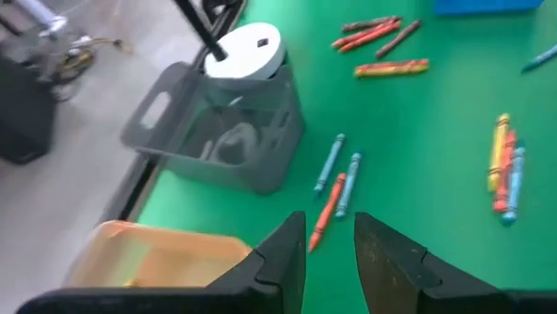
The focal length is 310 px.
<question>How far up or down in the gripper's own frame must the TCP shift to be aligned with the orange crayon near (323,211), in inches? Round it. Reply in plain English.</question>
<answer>The TCP, moving up or down in the tool frame to center on the orange crayon near (323,211), needs to go 4 inches down.</answer>
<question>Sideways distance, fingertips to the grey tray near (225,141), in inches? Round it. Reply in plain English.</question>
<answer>To line the gripper up with the grey tray near (225,141), it needs to move 5 inches left.</answer>
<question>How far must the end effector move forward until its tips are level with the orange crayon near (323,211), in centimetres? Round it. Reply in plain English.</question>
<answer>For the fingertips to be even with the orange crayon near (323,211), the arm must advance 20 centimetres.</answer>
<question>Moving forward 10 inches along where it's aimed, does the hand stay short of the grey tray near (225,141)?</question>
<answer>yes</answer>
